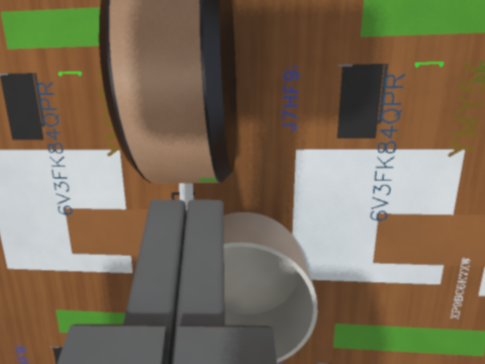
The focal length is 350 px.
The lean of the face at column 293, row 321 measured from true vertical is 2 degrees.
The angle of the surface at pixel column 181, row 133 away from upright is 68 degrees.
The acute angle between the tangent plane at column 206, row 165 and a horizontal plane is 43 degrees.
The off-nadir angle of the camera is 17 degrees.
